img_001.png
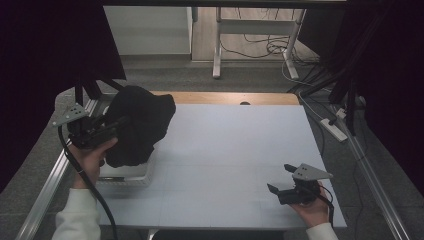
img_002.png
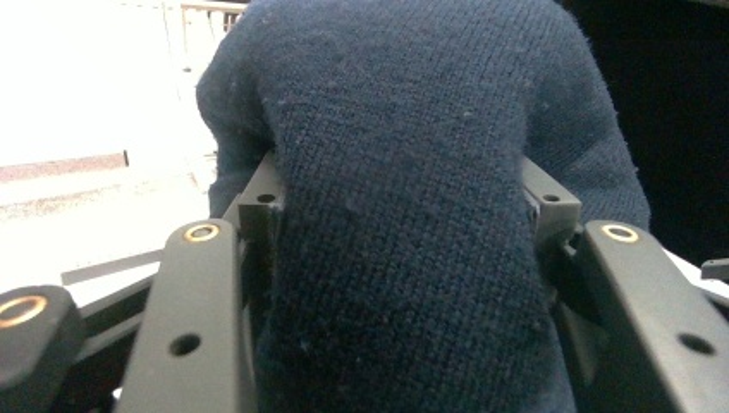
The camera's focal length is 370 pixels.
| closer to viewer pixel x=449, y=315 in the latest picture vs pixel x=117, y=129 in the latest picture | pixel x=449, y=315 in the latest picture |
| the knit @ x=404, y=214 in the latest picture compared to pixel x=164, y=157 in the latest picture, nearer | the knit @ x=404, y=214 in the latest picture |
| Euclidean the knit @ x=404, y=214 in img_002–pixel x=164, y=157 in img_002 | 184 cm |
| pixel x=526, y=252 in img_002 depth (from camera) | 8 cm |
